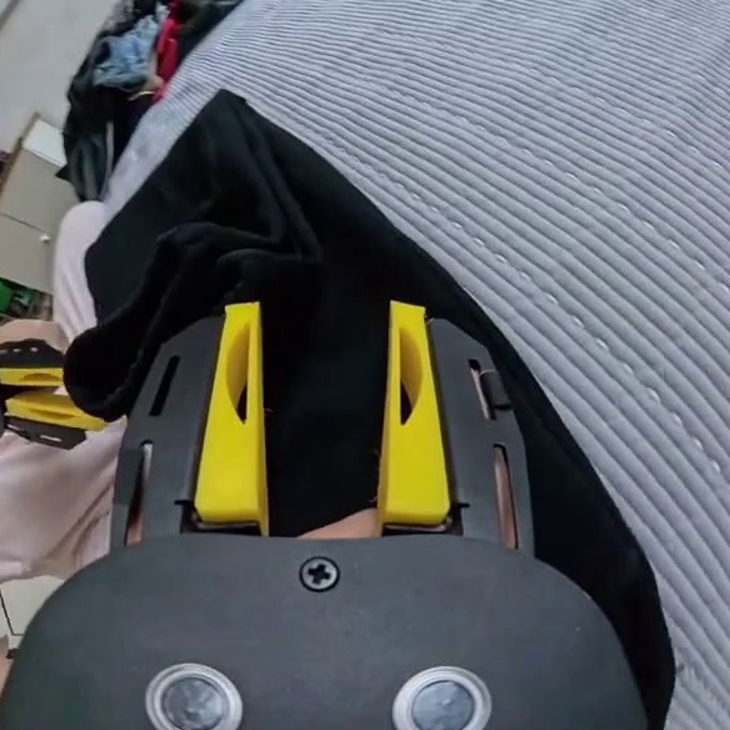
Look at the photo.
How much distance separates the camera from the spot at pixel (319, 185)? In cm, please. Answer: 23.3cm
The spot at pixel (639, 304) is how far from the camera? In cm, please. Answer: 17.8cm
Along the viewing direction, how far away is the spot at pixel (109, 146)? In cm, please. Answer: 62.3cm
